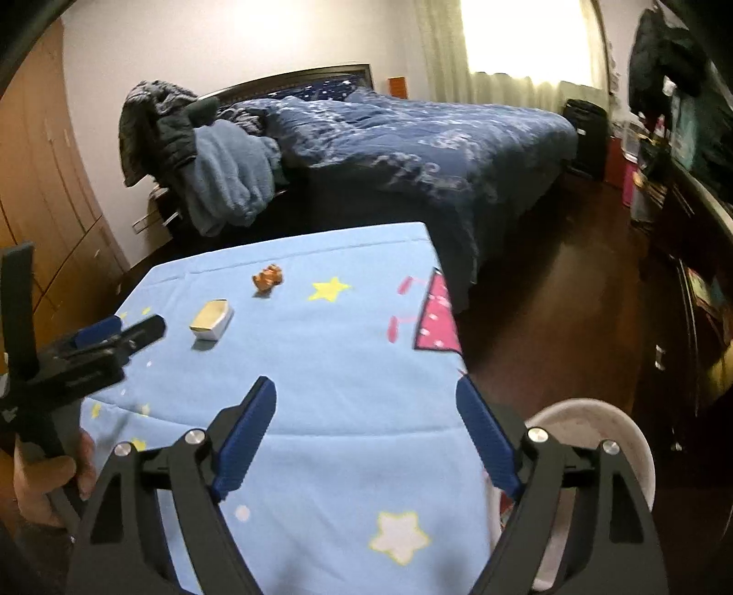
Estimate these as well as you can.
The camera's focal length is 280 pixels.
A string stretched from the surface at <540, 366> to the white bin at pixel <591, 421> would measure 55.2 cm.
By my estimate, the surface at <398, 72> is 249.3 cm from the camera.
From the lens, the surface at <149, 189> is about 150.6 cm away.
The straight-line distance between the surface at <353, 410> and the surface at <149, 189> is 228.1 cm.
The depth of the surface at <551, 333> is 80.5 cm.
Comparing how far the surface at <555, 121> and the white bin at pixel <591, 421> are from the camera, the nearer is the white bin at pixel <591, 421>.
